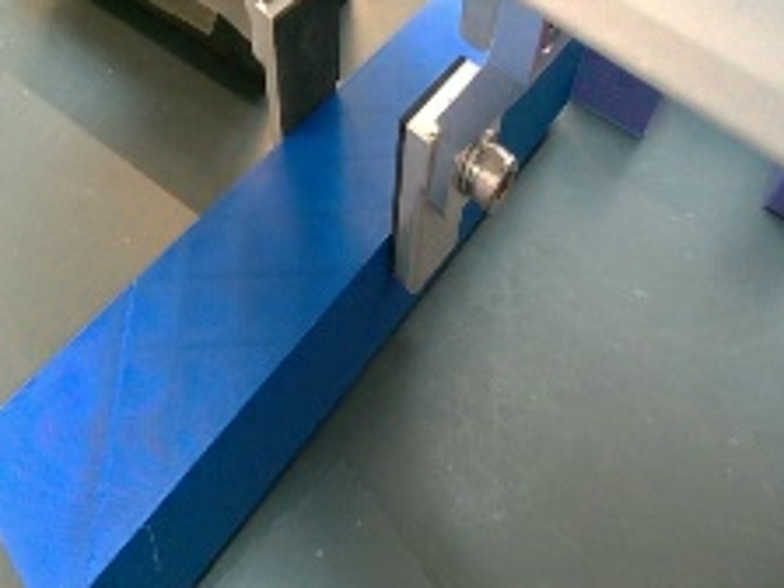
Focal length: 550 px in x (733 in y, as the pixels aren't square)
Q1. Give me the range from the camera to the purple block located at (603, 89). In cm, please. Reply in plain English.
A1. I'd estimate 20.2 cm.

